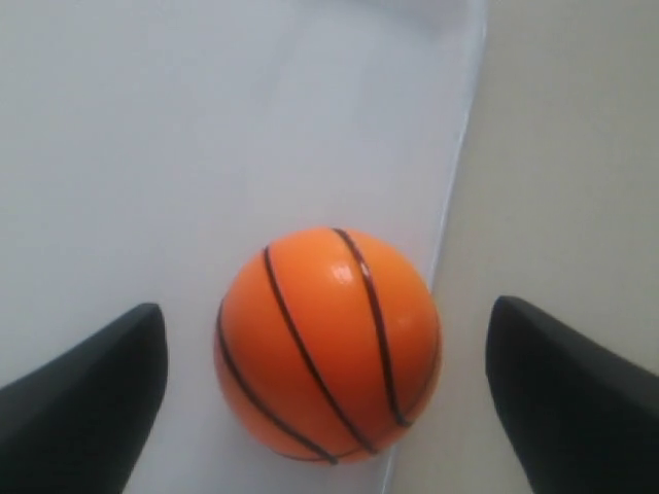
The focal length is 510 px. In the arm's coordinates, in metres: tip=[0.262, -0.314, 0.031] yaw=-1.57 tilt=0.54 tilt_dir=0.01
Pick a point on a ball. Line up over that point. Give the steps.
Ball: pixel (326, 345)
Where the gripper would land: (334, 359)
Offset right in the image ≈ -0.002 m
Offset up in the image ≈ 0.004 m
Image right, in the arm's axes = (cos(yaw), sin(yaw)) = (cos(-1.57), sin(-1.57)) = (0.001, -1.000)
Image up, in the arm's axes = (-sin(yaw), cos(yaw)) = (1.000, 0.001)
Move = offset right × image right + offset up × image up = -0.002 × (0.001, -1.000) + 0.004 × (1.000, 0.001) = (0.004, 0.002) m
Goal = tip + move = (0.262, -0.314) + (0.004, 0.002) = (0.266, -0.312) m
Length of the move = √(0.004² + 0.002²) = 0.004 m
Already lined up (within 0.02 m)? 0.004 < 0.02, so yes
